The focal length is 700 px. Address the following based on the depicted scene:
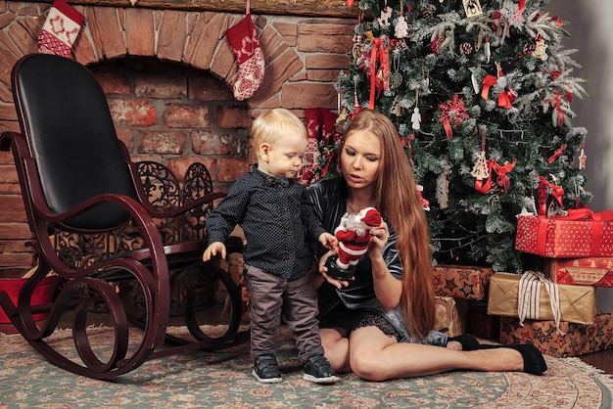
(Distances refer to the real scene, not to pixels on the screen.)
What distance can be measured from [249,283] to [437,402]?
684 mm

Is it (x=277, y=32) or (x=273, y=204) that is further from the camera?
(x=277, y=32)

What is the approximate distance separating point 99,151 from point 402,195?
119 centimetres

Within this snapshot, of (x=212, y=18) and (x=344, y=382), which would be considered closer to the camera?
(x=344, y=382)

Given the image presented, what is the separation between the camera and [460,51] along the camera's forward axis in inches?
111

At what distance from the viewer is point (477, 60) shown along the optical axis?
2.81m

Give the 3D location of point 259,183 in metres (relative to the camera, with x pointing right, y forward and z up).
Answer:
(-0.15, 2.25, 0.07)

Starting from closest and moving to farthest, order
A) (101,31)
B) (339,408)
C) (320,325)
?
(339,408) < (320,325) < (101,31)

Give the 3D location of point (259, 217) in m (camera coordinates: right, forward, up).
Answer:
(-0.15, 2.24, -0.04)

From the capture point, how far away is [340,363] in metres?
2.32

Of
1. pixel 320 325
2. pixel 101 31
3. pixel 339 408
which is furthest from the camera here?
pixel 101 31

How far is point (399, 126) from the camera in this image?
2.92 meters

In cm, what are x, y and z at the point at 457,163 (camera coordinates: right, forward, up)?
(61, 283, 16)

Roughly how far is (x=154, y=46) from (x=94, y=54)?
279mm

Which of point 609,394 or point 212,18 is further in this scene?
point 212,18

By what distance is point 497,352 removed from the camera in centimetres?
237

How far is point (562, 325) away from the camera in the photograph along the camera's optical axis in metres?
2.65

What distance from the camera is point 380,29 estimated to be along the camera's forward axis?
301 centimetres

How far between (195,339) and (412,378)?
0.93 metres

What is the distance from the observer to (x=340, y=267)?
212cm

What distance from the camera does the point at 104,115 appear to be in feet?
9.14

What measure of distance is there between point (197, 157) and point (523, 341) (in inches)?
73.8

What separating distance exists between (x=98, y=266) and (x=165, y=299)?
27 cm
